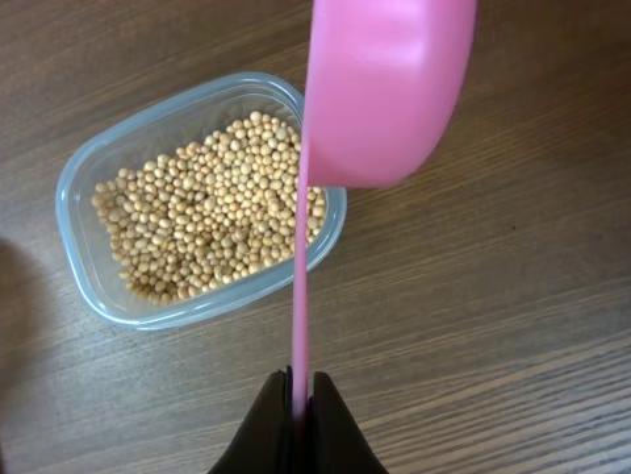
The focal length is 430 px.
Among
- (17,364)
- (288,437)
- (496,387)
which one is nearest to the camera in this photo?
(288,437)

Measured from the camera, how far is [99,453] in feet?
0.99

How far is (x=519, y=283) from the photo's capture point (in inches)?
10.85

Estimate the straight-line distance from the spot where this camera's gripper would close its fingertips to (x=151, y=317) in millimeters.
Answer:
161

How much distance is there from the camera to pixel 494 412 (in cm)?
27.1

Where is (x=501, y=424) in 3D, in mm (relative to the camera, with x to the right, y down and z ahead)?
(117, 118, 270)

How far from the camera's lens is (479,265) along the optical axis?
0.28 m

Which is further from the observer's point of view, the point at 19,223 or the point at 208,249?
the point at 19,223

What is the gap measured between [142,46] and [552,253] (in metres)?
0.33

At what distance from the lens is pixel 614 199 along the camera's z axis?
0.27 metres

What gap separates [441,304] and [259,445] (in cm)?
23.7

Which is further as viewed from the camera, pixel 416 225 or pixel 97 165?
pixel 416 225

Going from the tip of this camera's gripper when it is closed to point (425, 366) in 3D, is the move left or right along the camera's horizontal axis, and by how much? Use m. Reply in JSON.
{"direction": "right", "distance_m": 0.075}

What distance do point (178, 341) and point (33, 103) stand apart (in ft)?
0.74

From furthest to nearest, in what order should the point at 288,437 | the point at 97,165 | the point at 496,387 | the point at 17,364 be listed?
the point at 17,364, the point at 496,387, the point at 97,165, the point at 288,437

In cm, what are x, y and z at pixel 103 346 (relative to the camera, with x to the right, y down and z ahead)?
(-15.7, 8.1, 30.7)

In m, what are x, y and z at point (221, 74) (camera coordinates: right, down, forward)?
(-0.070, -0.120, 0.313)

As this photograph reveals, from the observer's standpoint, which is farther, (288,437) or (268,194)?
(268,194)

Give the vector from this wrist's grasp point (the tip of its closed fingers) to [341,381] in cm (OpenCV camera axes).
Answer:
(2.0, 6.1, 19.0)

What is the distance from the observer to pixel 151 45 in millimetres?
322

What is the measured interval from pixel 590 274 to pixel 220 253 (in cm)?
23.2

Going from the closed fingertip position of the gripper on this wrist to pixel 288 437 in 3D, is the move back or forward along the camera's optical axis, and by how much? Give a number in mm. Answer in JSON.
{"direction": "back", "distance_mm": 24}

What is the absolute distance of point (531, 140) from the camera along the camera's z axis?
0.28 metres

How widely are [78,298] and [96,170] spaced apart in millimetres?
118

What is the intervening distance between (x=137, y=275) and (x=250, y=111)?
0.12 meters

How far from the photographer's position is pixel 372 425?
0.918 ft

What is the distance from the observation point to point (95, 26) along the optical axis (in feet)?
1.08
